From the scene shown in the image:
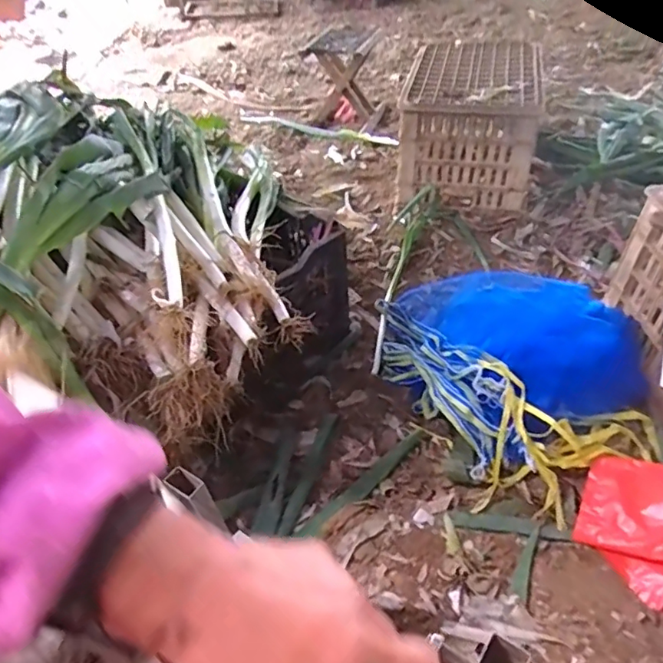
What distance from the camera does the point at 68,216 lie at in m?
0.745

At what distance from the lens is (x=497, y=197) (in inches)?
54.34

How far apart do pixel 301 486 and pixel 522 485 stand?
13.86 inches

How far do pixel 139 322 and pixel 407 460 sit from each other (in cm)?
48.7

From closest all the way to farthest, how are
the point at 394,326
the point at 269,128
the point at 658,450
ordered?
the point at 658,450, the point at 394,326, the point at 269,128

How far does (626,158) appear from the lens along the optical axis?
1508 mm

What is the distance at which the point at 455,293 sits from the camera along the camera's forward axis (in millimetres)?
1171

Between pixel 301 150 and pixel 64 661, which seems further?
pixel 301 150

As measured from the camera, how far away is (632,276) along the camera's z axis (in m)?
1.004

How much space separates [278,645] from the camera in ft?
0.765

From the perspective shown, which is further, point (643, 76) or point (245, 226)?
point (643, 76)

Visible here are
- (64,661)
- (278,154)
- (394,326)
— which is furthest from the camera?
(278,154)

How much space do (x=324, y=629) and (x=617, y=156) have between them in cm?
164.5

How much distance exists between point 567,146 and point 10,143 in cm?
142.7

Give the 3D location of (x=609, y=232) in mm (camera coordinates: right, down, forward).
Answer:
(664, -235, 1311)

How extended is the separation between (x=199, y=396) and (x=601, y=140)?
4.807ft

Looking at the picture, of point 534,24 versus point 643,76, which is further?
point 534,24

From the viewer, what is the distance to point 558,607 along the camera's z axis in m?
0.746

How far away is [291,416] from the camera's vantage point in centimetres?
98.2

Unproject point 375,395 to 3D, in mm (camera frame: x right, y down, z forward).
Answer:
(83, 121, 1037)

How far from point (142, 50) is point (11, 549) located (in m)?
2.657

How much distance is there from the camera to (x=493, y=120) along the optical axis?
4.148 feet

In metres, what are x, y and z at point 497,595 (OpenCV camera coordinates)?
(0.230, 0.365, 0.761)
